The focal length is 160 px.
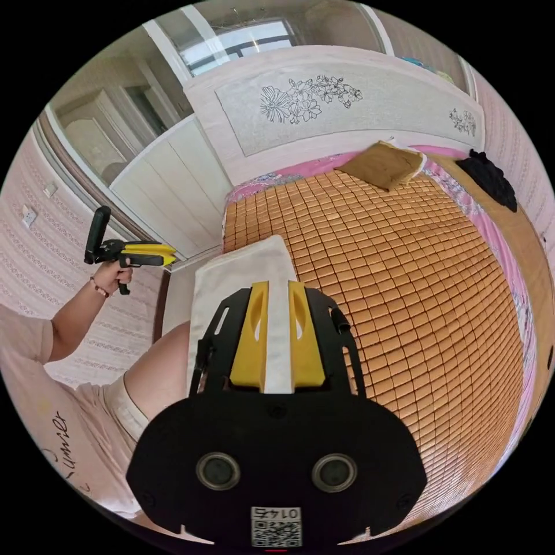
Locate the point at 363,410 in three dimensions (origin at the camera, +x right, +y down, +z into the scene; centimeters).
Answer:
(3.0, 4.4, 4.2)

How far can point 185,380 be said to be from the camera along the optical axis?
0.271 m

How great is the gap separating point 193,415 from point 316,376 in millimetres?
49

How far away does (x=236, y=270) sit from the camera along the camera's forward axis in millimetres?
365

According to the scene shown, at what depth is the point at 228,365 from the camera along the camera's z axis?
0.063m

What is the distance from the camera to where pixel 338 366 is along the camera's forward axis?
6.2 cm

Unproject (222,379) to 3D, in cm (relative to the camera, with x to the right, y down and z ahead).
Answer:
(-2.3, 3.9, 5.7)

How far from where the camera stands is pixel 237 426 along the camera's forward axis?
0.038 meters

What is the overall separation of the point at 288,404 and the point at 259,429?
0.51 inches

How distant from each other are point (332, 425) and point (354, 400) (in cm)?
1.2

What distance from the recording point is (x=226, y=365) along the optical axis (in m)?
0.063

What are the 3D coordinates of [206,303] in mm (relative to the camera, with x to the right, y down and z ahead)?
(-164, 47, 349)

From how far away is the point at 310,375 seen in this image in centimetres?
6.0

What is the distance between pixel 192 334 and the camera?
0.320m

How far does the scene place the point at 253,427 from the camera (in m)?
0.039
